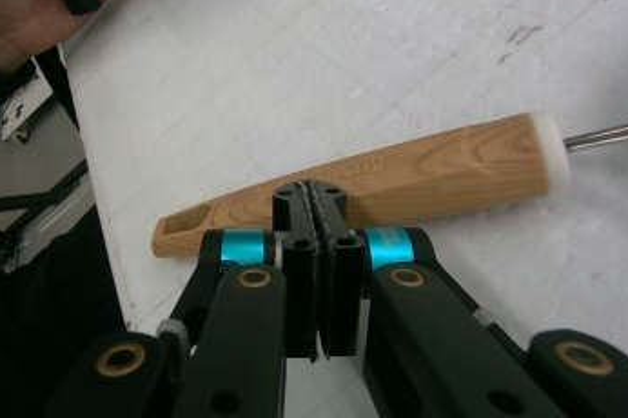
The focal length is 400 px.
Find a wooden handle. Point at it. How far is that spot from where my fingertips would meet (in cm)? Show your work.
Where the fingertips would meet: pixel (296, 222), depth ≈ 11.2 cm
Wooden handle: pixel (481, 166), depth ≈ 9.3 cm
Forward = object depth − fingertip depth = 9.3 − 11.2 = -1.9 cm
Right of the fingertips ≈ 4.2 cm
Down from the fingertips ≈ -1.4 cm
Straight-line distance = √(forward² + right² + down²) = √((-1.9)² + 4.2² + (-1.4)²) = 4.8 cm
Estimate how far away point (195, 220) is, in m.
0.135
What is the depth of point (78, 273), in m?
0.292
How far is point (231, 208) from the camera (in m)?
0.121
